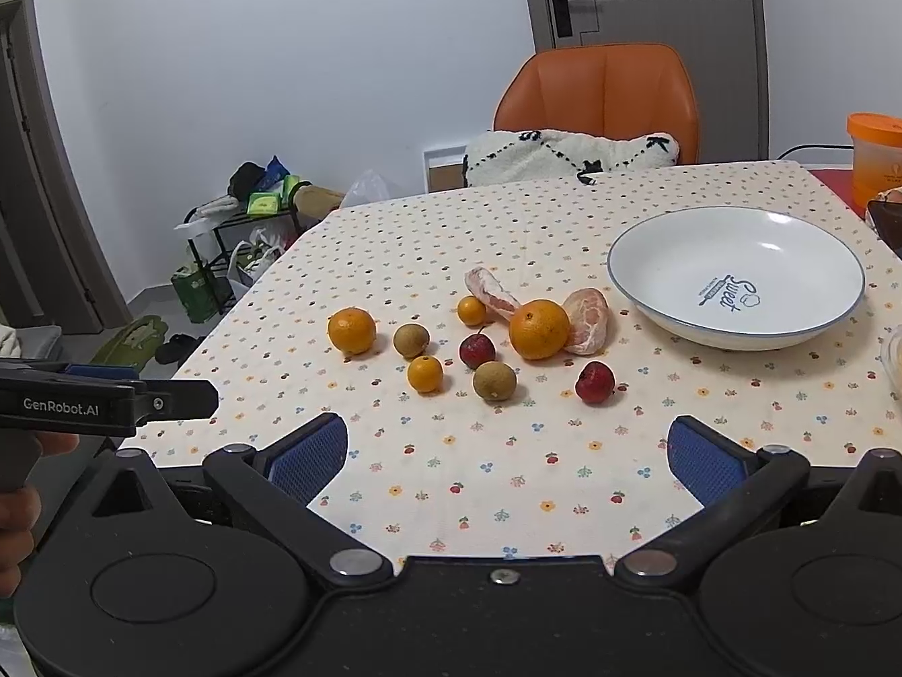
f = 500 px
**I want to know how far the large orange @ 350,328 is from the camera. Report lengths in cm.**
~38 centimetres

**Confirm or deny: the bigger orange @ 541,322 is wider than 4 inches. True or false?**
false

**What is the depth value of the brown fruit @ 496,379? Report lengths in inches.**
~12 inches

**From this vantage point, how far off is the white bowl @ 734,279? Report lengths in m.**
~0.39 metres

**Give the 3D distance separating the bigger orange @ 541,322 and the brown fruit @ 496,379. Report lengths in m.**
~0.05 metres

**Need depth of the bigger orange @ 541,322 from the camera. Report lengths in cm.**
~34 centimetres

